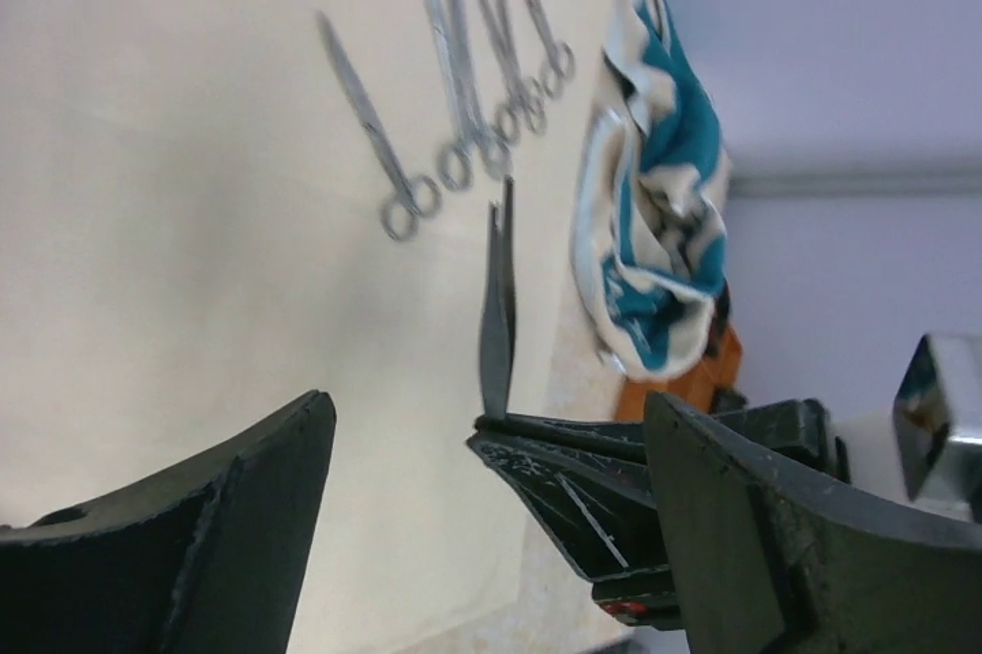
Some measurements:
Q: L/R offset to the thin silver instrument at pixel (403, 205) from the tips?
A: left 2.2 in
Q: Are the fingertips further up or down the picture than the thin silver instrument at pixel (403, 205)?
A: down
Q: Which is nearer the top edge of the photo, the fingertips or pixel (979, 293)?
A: pixel (979, 293)
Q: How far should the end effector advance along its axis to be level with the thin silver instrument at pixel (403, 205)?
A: 8.9 in
